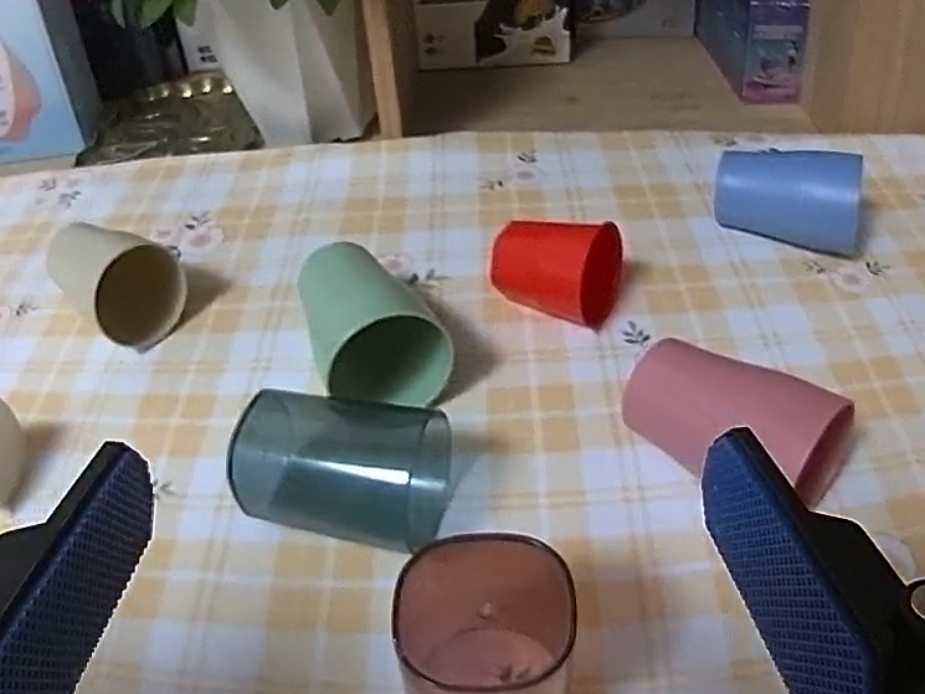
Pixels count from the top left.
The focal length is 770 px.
Seen by the camera, which item is not farther left, the dark teal cup at (342, 471) or the blue cup at (791, 200)?
The blue cup
One person says the dark teal cup at (342, 471) is left of the red cup at (559, 272) in the camera view; another says right. Which word did the mistaken person use: right or left?
Right
Which side of the blue cup at (791, 200) needs a block so the red cup at (559, 272) can't slide sideways into it, right or left, from the camera's view?
Left
If y counts upward from the bottom of the image, does max(y of the dark teal cup at (342, 471), y of the blue cup at (791, 200)) equal the y of the dark teal cup at (342, 471)?
No
